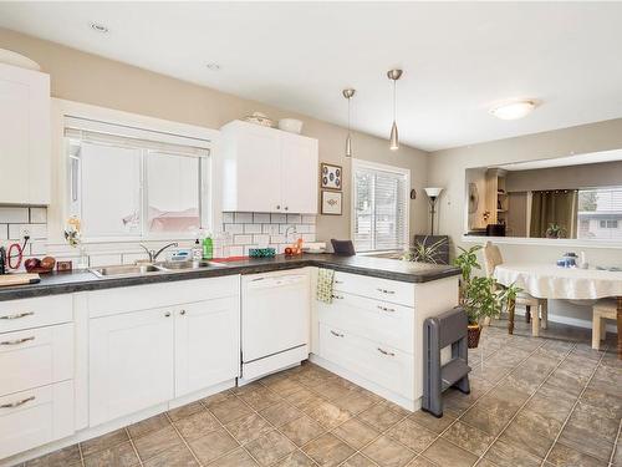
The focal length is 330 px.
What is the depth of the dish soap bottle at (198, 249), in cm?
285.5
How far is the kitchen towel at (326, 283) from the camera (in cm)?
266.4
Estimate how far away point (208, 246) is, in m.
2.89
